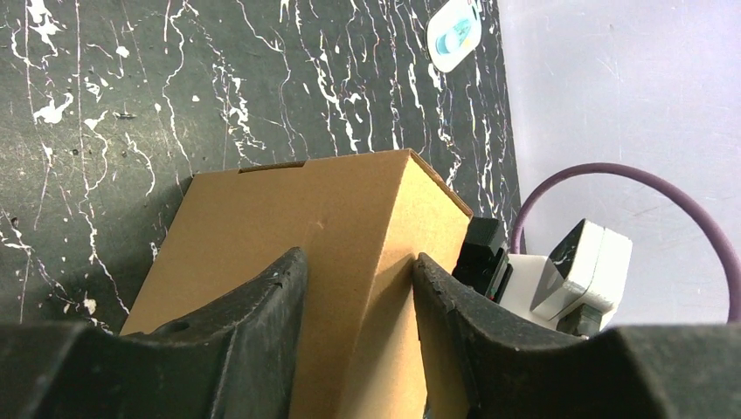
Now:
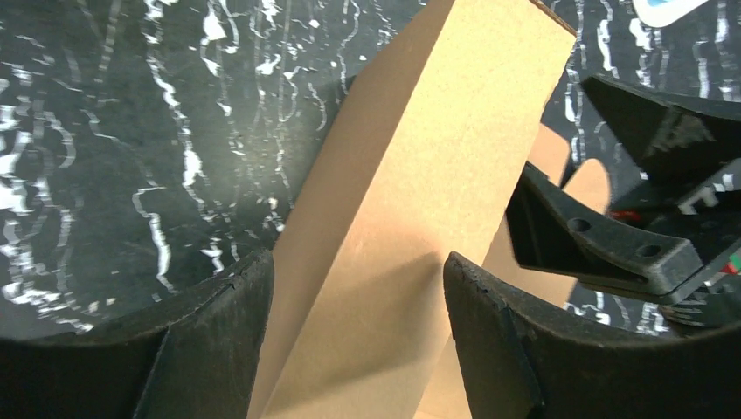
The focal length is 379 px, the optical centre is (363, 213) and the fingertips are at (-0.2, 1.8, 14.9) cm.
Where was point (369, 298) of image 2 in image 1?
out of view
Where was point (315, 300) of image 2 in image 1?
out of view
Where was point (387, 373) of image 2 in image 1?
out of view
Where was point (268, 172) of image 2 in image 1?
[78, 262]
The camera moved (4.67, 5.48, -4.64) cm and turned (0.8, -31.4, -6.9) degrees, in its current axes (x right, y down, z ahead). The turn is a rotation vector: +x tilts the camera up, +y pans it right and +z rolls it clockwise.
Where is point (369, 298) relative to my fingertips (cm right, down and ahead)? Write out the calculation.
Match in image 1: out of view, so can't triangulate
Depth ≈ 14.5 cm
Right of the camera = (x - centre x) × depth / focal length = (369 - 363) × 14.5 / 379 = 0.2 cm
Down from the camera = (y - centre y) × depth / focal length = (298 - 213) × 14.5 / 379 = 3.3 cm
Offset = (right, down, depth) - fingertips = (0.2, 3.3, 14.5) - (-0.2, 1.8, 14.9) = (0.4, 1.5, -0.4) cm
Would the fingertips close on that exact spot? yes
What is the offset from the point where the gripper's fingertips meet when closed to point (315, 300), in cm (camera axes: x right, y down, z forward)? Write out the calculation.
Match in image 1: out of view, so can't triangulate
Depth ≈ 13.9 cm
Right of the camera = (x - centre x) × depth / focal length = (315 - 363) × 13.9 / 379 = -1.8 cm
Down from the camera = (y - centre y) × depth / focal length = (300 - 213) × 13.9 / 379 = 3.2 cm
Offset = (right, down, depth) - fingertips = (-1.8, 3.2, 13.9) - (-0.2, 1.8, 14.9) = (-1.6, 1.4, -1.0) cm
Would the fingertips close on that exact spot? yes
